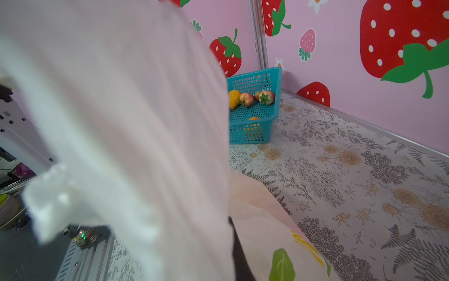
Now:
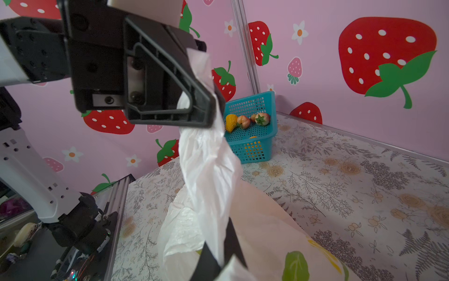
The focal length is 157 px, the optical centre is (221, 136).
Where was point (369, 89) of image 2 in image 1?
[387, 72]
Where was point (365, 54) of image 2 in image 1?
[391, 30]
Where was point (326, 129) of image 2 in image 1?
[332, 113]
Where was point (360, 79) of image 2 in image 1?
[379, 59]
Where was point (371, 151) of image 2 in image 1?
[376, 141]
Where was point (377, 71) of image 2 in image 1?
[400, 51]
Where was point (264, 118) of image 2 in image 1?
[268, 97]
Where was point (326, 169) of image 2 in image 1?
[325, 157]
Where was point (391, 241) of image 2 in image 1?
[376, 234]
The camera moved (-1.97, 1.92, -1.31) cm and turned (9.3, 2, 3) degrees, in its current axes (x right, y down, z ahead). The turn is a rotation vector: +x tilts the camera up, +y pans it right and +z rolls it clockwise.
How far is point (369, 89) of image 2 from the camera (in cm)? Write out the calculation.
Same point in image 1: (387, 72)
Lens distortion: small
Corrected for the turn = (387, 72) rotated by (-9.3, -2, -3) degrees = (365, 94)
Parallax in y = 94 - 89 = 5 px, too small to triangulate
Depth ≈ 40.7 cm
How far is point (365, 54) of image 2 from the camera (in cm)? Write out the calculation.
Same point in image 1: (391, 30)
Lens distortion: small, but non-square pixels can throw off triangulation
Depth ≈ 38.5 cm
